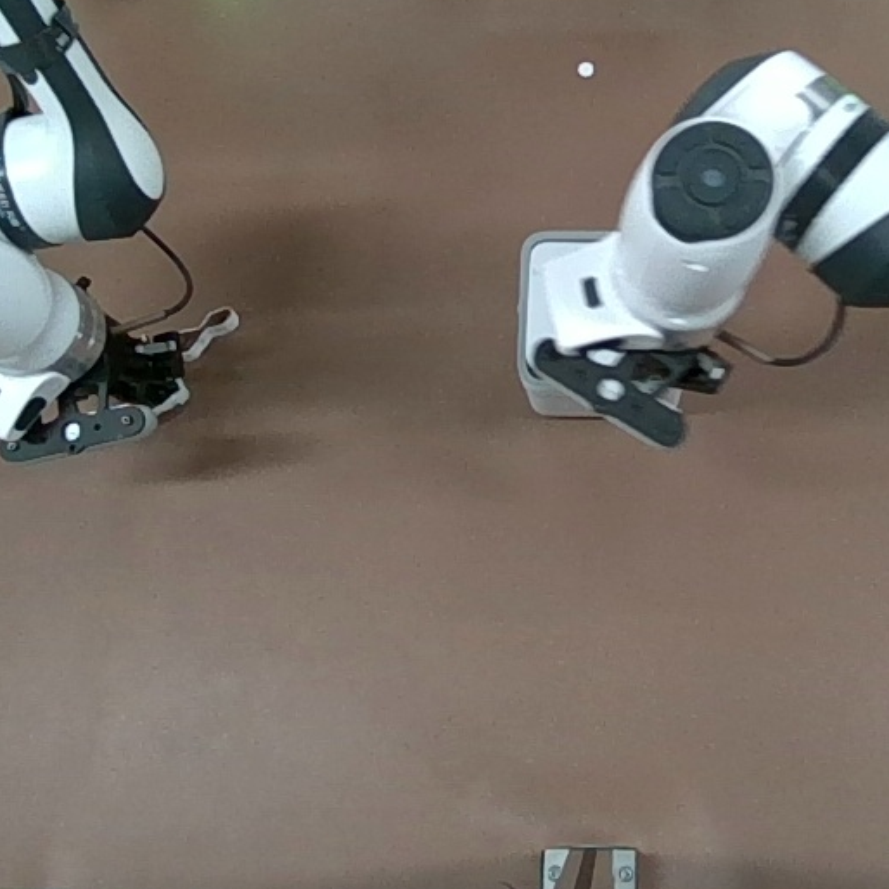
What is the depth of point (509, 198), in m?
1.197
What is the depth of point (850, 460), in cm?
108.8
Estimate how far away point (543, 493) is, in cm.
108.6
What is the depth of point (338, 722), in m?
1.016
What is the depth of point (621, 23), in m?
1.255
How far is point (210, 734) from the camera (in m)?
1.017
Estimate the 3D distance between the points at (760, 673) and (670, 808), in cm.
14.0
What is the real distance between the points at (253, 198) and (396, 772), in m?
0.595
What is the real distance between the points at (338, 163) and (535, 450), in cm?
38.3
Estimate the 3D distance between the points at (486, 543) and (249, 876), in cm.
34.3
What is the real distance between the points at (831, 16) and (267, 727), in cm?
93.1
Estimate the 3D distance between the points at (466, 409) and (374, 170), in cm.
28.6
